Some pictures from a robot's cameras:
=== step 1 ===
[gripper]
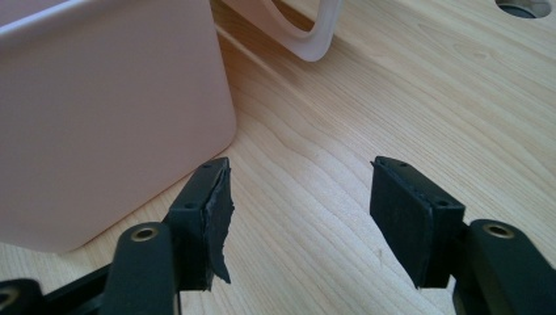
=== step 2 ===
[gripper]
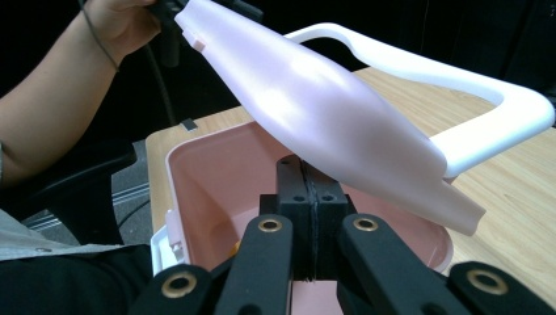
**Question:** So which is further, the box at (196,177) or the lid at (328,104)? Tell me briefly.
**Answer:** The box.

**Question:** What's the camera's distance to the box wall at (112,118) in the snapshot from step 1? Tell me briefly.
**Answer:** Somewhere near 129 mm.

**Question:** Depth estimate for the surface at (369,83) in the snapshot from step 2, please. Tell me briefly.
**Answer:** It's roughly 630 mm from the lens.

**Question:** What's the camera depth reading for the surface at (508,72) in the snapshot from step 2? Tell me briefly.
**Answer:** I'd estimate 1345 mm.

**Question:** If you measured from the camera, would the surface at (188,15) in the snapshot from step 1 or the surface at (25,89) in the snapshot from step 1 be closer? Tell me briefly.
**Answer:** Looks like the surface at (25,89) in the snapshot from step 1.

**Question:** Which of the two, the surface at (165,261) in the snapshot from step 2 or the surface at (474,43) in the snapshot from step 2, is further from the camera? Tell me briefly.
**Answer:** The surface at (474,43) in the snapshot from step 2 lies farther out.

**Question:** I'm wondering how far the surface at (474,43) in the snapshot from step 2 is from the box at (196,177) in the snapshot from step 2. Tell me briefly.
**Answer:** I'd say 1585 mm.

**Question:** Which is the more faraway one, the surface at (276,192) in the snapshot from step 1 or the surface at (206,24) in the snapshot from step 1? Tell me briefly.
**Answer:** I'd go with the surface at (276,192) in the snapshot from step 1.

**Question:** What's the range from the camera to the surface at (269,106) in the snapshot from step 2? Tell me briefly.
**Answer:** Around 86 mm.

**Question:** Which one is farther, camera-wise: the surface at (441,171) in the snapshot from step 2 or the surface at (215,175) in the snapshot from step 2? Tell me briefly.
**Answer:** The more distant is the surface at (215,175) in the snapshot from step 2.

